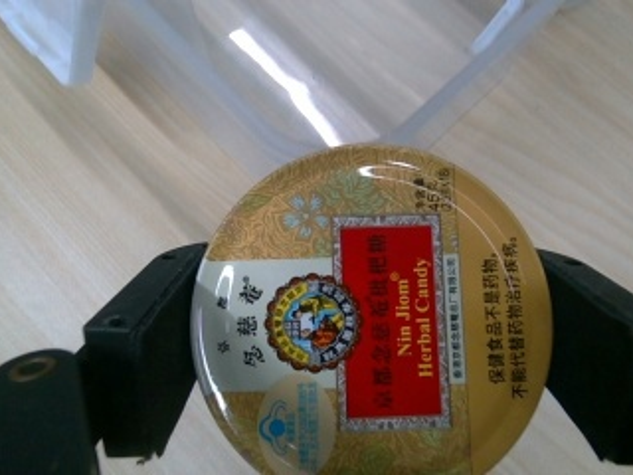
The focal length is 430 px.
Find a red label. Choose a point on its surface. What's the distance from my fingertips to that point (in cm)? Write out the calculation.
Where the fingertips would meet: pixel (353, 270), depth ≈ 11.2 cm
Red label: pixel (388, 280), depth ≈ 7.3 cm
Ahead = object depth − fingertip depth = 7.3 − 11.2 = -3.9 cm
Right of the fingertips ≈ 0.3 cm
Down from the fingertips ≈ -0.1 cm
Total distance = √(ahead² + right² + down²) = √((-3.9)² + 0.3² + (-0.1)²) = 3.9 cm
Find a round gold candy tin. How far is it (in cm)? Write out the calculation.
Location: (370, 303)
Edge pixels: (192, 308), (548, 308)
Size in pixels = 548 − 192 = 356 px
Real size ≈ 6.1 cm
Distance = focal length × real size / size in pixels = 430 × 6.1 / 356 = 7.4 cm
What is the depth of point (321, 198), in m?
0.074
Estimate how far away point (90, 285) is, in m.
0.220
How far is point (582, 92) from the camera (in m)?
0.257
